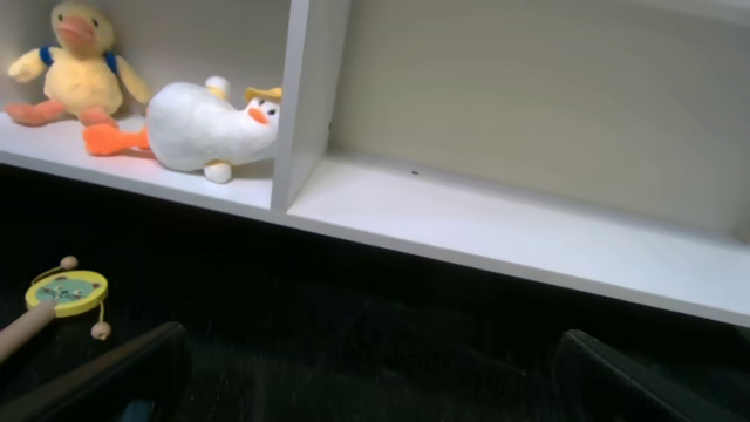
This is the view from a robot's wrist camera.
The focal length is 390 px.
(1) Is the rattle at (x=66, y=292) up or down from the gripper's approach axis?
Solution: down
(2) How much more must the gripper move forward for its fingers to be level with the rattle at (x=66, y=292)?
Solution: 14.5 cm
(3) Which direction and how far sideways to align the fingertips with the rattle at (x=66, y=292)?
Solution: left 23.2 cm
